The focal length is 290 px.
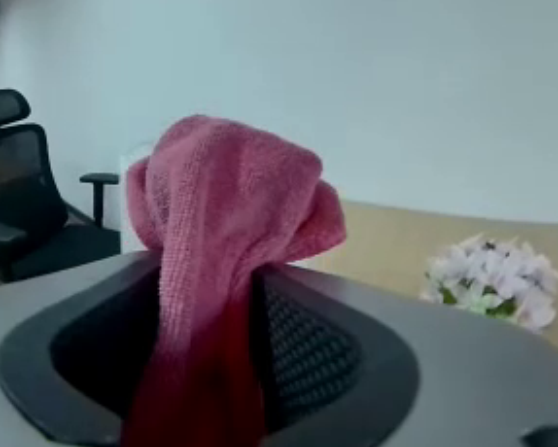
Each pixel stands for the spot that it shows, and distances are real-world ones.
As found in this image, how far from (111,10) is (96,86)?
1.537 feet

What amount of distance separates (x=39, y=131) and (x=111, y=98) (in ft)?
1.414

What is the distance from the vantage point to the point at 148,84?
1.142m

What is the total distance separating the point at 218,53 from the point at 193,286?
1.056m

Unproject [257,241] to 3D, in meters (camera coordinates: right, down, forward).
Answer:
(-0.007, 0.007, 0.106)

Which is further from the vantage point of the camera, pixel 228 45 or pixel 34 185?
pixel 34 185

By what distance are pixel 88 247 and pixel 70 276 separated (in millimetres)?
1401

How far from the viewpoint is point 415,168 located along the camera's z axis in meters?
0.831

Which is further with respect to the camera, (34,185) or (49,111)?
(49,111)

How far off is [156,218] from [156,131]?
4.335 feet

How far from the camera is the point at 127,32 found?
106.4cm

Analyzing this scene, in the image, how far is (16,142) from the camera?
0.988 m

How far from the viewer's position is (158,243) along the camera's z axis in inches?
4.10

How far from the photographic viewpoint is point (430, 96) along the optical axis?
0.722 metres

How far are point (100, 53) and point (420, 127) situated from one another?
1.592 meters

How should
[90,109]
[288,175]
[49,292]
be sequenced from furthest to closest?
[90,109]
[288,175]
[49,292]

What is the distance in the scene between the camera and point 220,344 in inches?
4.33

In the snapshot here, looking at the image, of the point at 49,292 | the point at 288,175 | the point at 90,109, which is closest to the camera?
the point at 49,292

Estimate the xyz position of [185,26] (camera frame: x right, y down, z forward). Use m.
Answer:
(-0.351, -0.761, 0.922)

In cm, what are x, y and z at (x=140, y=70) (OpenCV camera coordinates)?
(-64.3, -69.0, 113.2)

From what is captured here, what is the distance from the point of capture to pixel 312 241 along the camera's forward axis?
12.1cm

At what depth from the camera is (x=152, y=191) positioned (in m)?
0.100

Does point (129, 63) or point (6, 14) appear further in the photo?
point (6, 14)
